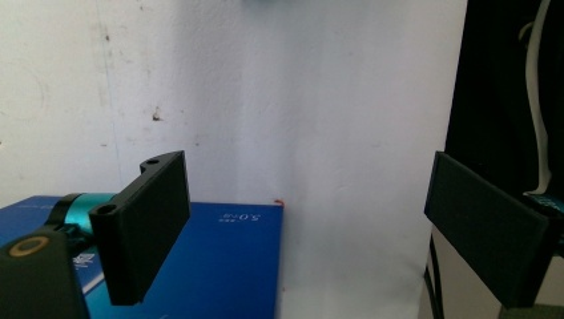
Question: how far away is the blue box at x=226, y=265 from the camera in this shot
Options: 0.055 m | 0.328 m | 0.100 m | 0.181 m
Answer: 0.181 m

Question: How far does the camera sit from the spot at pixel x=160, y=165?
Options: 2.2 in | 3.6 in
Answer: 3.6 in

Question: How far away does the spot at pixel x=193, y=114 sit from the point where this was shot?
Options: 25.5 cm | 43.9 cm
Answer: 25.5 cm

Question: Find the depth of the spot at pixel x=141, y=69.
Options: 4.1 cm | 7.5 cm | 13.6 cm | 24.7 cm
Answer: 24.7 cm

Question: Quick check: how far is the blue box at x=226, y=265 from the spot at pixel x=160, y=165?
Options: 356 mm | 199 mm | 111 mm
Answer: 111 mm

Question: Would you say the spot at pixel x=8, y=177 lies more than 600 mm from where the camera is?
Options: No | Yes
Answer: No

